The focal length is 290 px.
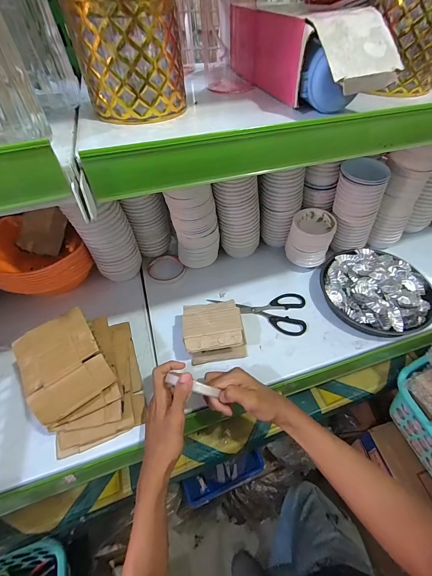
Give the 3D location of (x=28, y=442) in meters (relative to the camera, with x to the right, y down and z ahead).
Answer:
(-0.266, 0.221, 0.448)

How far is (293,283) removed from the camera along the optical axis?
614 mm

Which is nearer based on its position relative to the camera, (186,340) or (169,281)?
(186,340)

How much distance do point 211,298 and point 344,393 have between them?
0.339m

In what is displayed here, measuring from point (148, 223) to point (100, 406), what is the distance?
0.352m

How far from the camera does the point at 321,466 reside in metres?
0.386

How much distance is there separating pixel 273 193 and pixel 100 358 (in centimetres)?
43.0

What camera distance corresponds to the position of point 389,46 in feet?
0.818

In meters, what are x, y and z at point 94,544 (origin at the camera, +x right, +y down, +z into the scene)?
(-0.272, 0.582, 0.708)

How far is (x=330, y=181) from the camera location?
22.39 inches

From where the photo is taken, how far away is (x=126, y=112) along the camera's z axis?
0.285m

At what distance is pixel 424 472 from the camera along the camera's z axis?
21.87 inches

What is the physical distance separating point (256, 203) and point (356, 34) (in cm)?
34.4

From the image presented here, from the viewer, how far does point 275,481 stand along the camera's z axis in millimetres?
959

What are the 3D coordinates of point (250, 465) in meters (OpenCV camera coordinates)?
(0.098, 0.485, 0.808)

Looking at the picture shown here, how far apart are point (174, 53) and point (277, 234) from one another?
16.64 inches

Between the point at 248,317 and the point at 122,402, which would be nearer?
the point at 122,402

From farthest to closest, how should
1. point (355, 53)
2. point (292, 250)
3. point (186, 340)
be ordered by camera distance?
point (292, 250) > point (186, 340) > point (355, 53)

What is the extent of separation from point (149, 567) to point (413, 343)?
0.485 m

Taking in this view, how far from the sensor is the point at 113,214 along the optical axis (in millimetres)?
541

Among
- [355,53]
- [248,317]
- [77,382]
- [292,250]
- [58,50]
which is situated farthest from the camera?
[292,250]

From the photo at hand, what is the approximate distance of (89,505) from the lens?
0.517 meters
